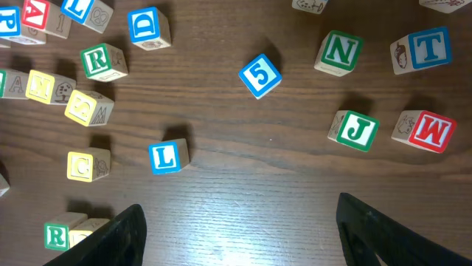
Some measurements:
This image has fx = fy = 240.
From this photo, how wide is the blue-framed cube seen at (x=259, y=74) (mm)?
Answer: Around 30mm
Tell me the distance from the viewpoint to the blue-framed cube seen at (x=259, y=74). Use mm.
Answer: Around 219mm
